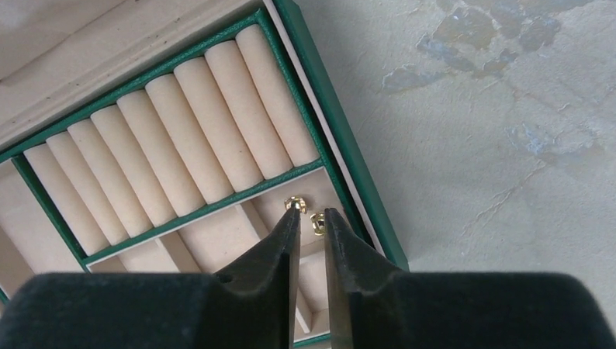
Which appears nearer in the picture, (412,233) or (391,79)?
(391,79)

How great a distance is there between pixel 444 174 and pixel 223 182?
0.127m

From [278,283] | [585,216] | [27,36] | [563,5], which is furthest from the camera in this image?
[585,216]

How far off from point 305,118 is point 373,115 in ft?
0.216

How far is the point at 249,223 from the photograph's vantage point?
16.1 cm

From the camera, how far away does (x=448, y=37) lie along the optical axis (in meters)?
0.178

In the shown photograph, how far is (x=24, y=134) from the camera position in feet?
0.537

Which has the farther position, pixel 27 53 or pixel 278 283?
pixel 27 53

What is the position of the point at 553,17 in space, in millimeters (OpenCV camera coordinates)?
(125, -80, 168)

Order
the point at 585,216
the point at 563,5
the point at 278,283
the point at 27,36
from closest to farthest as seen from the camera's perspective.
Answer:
the point at 278,283
the point at 27,36
the point at 563,5
the point at 585,216

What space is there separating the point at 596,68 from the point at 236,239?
0.210m

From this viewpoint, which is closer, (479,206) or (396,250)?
(396,250)

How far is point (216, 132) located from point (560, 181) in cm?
19.2

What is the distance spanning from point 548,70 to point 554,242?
10.2cm

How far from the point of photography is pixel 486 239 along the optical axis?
0.675 ft

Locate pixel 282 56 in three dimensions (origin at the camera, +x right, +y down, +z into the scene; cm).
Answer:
(-1.1, -4.8, 13.8)

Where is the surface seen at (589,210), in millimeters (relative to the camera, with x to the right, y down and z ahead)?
(165, 21, 191)

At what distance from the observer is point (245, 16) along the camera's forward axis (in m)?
0.138

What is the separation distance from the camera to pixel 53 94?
0.156 metres

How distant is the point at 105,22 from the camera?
141mm

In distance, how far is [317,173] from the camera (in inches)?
6.17

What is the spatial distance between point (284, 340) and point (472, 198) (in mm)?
150

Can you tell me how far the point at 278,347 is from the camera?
8.6 centimetres
